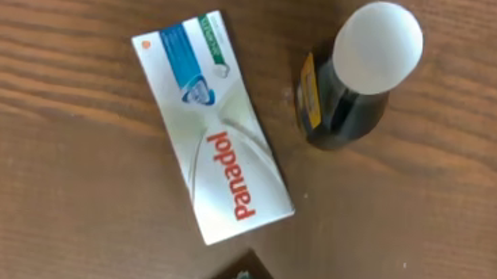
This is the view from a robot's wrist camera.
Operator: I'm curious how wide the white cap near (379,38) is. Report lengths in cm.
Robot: The real-world width of the white cap near (379,38) is close to 3.3cm.
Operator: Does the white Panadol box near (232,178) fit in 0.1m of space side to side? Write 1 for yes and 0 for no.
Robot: 1
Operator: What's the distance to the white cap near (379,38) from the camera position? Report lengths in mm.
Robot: Relative to the camera, the white cap near (379,38) sits at a depth of 154mm.
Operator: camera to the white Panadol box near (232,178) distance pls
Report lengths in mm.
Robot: The estimated depth of the white Panadol box near (232,178) from the camera is 231mm.
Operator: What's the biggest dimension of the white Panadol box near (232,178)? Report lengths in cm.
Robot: Along its longest axis, the white Panadol box near (232,178) measures 11.7cm.
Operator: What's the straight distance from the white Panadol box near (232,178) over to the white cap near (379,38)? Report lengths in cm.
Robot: Measured in 3D, the distance from the white Panadol box near (232,178) to the white cap near (379,38) is 10.6cm.
